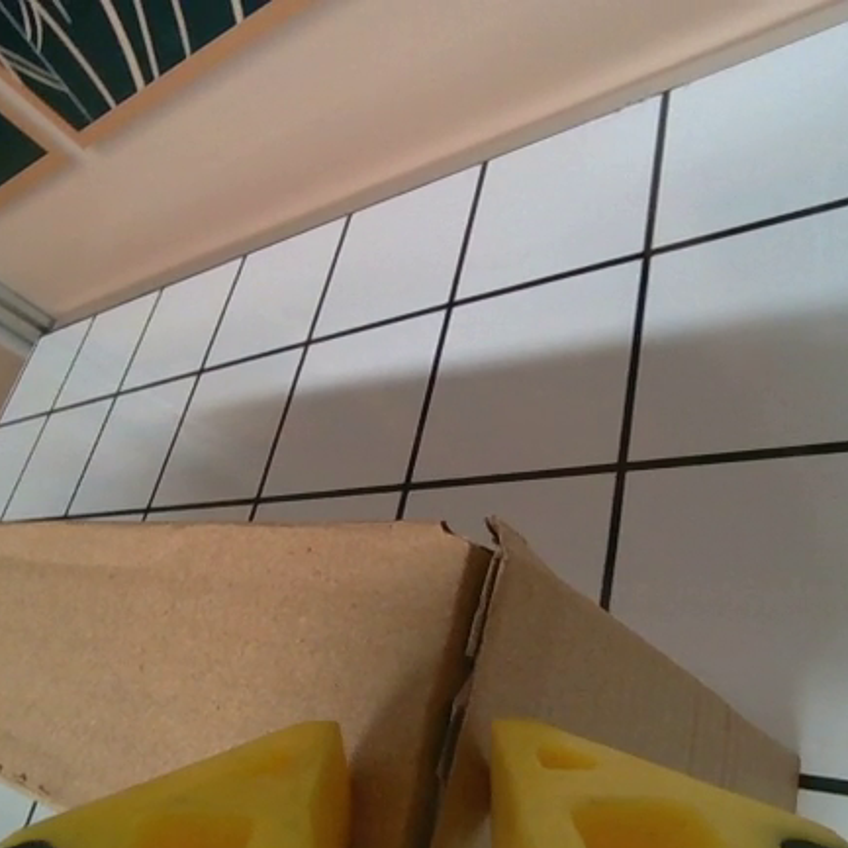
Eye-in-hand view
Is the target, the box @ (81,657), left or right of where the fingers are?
left
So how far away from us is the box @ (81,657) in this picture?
roughly 14.5 centimetres
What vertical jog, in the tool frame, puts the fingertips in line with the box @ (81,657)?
down by 2.2 centimetres
